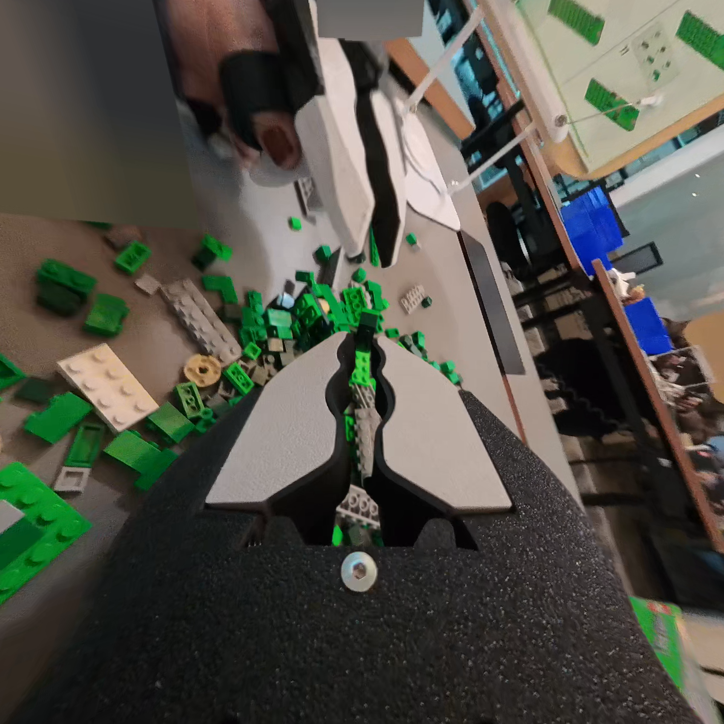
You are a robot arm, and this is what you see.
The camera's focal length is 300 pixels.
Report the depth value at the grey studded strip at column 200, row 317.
0.151 m
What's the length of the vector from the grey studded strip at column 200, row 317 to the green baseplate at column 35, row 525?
0.095 m
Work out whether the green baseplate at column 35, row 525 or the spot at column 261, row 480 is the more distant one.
the green baseplate at column 35, row 525
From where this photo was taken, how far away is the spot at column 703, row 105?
0.308 m
